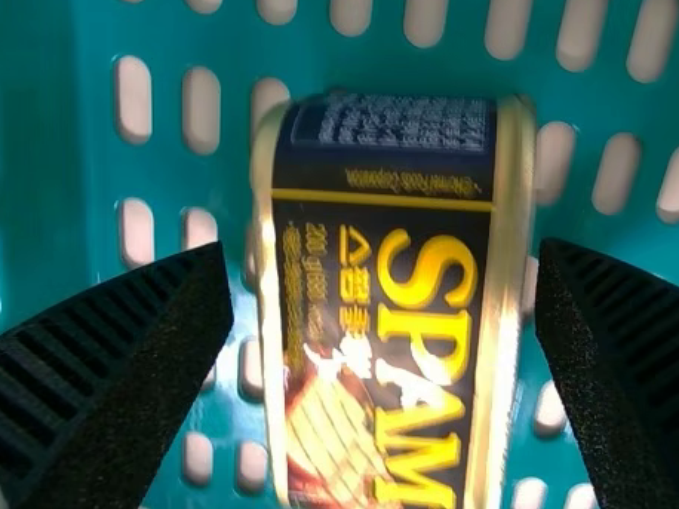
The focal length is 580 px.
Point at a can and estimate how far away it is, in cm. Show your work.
Location: (393, 201)
Endpoints: (260, 310), (519, 320)
Span in pixels = √((519 − 260)² + (320 − 310)²) = 259 px
Physical span ≈ 5.0 cm
Depth = focal length × physical span / span in pixels = 580 × 5.0 / 259 = 11.2 cm
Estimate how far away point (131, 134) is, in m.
0.156
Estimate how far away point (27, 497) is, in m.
0.067
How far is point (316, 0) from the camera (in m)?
0.143
